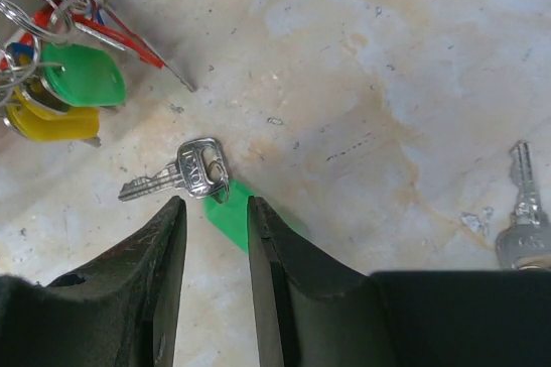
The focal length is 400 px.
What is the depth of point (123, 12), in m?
0.17
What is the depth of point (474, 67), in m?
0.15
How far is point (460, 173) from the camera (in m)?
0.15
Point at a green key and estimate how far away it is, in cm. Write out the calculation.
Pixel: (89, 81)
Edges: (83, 46), (83, 106)
Apparent span = 106 − 46 = 60 px
True span ≈ 2.2 cm
Depth = focal length × true span ÷ apparent span = 400 × 2.2 ÷ 60 = 14.7 cm
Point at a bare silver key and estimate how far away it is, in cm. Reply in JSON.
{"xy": [523, 245], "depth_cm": 15.0}
